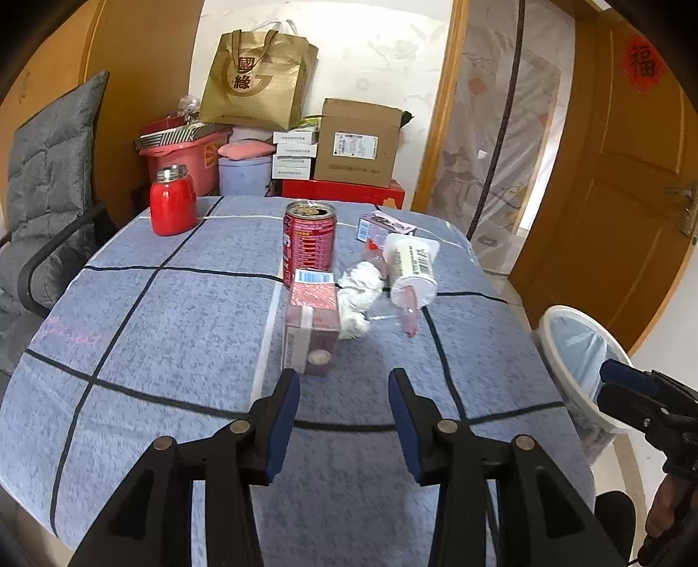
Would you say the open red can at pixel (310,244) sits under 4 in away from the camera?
No
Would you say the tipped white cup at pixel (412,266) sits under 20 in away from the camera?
Yes
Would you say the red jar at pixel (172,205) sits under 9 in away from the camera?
No
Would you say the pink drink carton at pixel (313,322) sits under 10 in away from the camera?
Yes
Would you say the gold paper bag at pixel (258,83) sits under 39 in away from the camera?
Yes
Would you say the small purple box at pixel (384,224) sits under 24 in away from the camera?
Yes
